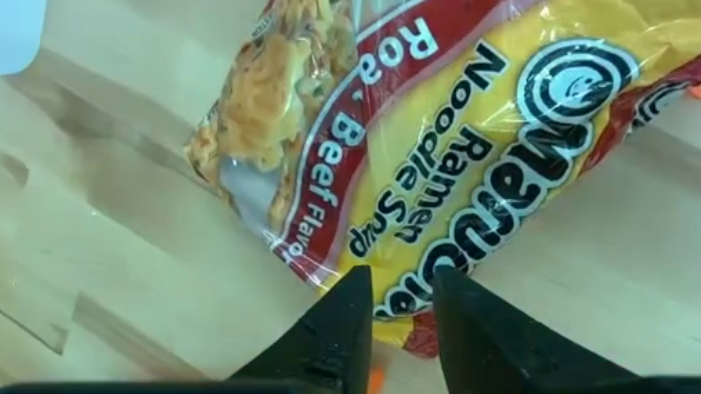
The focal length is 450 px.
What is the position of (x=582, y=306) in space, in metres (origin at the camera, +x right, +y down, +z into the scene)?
(0.076, 0.036, 0.142)

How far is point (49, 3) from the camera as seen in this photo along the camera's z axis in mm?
197

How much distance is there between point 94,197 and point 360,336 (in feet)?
0.583

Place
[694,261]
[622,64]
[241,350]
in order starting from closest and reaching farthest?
[622,64] → [694,261] → [241,350]

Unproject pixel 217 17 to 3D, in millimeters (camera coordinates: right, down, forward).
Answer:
(-49, -66, 172)

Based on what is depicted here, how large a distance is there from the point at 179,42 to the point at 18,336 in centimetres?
18.2

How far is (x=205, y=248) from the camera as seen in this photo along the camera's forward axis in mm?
190

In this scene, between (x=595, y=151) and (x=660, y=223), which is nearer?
(x=595, y=151)

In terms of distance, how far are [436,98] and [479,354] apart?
0.063 meters

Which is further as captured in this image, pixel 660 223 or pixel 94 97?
pixel 94 97

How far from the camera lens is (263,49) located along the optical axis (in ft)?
0.451

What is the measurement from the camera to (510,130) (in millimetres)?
109

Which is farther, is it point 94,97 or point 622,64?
point 94,97

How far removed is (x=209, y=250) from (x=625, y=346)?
6.21 inches

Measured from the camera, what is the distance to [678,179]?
0.419 ft

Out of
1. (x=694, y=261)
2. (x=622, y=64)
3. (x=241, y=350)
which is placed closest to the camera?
(x=622, y=64)

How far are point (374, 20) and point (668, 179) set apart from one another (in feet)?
0.318

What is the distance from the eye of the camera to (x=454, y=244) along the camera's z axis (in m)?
0.122

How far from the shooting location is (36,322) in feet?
0.766

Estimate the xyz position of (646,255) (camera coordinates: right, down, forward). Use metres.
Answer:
(0.091, 0.018, 0.133)

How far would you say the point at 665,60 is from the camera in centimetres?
10.0

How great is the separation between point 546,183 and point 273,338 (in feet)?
0.415

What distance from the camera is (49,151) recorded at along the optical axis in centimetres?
21.1
